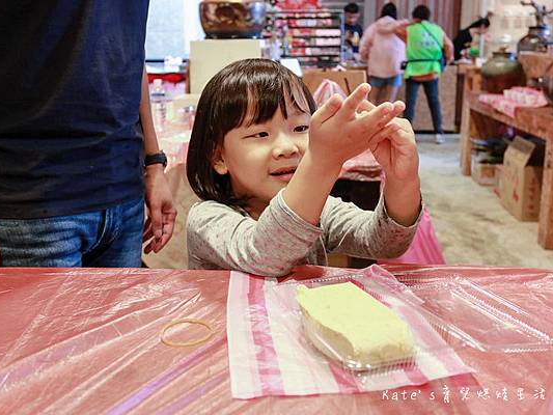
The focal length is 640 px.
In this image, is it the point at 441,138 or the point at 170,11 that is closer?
the point at 170,11

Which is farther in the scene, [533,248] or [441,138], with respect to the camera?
[441,138]

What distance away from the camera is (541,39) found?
5.12 m

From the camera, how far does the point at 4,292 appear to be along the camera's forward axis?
800 mm

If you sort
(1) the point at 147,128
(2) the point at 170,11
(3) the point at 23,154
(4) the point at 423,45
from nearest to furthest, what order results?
(3) the point at 23,154 → (1) the point at 147,128 → (2) the point at 170,11 → (4) the point at 423,45

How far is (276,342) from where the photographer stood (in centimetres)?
64

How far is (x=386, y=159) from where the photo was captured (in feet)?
3.20

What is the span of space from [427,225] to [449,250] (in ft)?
3.65

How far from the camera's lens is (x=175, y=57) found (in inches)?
168

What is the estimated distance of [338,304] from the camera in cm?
67

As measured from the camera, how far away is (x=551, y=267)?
3078 mm

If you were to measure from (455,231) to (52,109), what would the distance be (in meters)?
3.12

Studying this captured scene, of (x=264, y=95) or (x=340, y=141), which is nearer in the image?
(x=340, y=141)

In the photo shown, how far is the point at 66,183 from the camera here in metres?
1.07

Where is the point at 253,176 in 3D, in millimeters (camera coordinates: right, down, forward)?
(-40, -54, 1119)

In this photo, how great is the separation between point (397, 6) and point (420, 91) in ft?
12.8

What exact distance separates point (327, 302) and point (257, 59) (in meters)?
0.67

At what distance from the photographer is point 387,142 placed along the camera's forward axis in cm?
96

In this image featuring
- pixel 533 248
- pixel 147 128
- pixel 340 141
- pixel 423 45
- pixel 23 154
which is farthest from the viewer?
pixel 423 45

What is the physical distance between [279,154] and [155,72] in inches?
102

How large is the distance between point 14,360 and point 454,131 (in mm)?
7474

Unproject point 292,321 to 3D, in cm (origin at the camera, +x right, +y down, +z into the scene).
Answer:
(2, 12, 69)

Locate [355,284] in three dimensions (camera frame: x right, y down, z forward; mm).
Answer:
(97, 96, 789)
